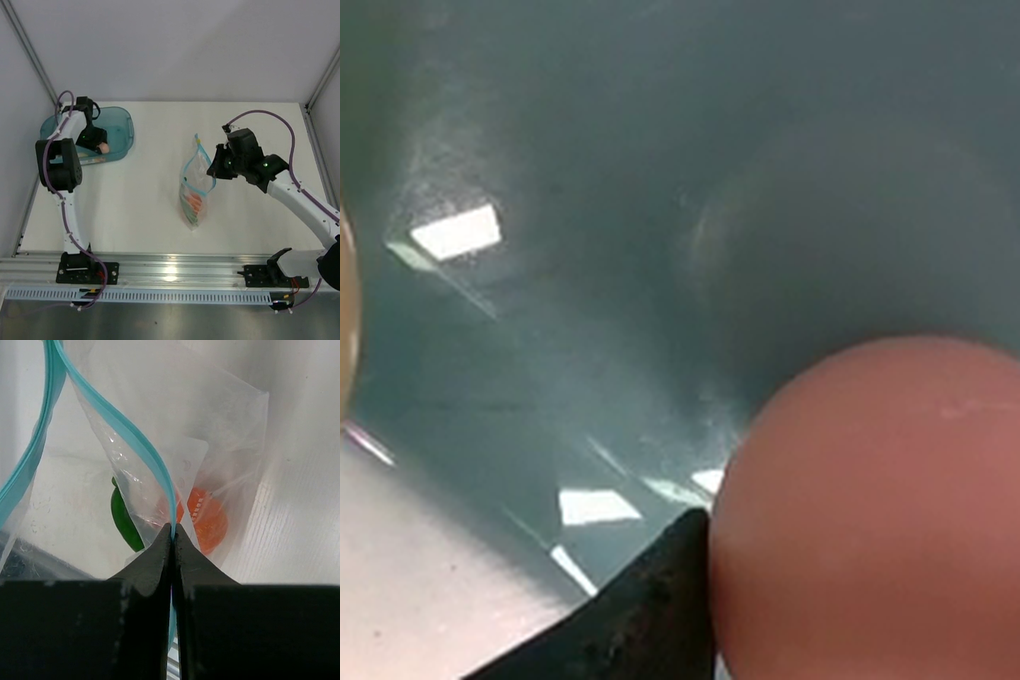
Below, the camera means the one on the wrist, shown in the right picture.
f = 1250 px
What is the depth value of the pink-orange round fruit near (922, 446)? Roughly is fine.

Somewhere near 0.12 m.

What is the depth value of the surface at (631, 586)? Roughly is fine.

Somewhere near 0.12 m.

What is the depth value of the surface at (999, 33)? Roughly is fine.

Somewhere near 0.12 m.

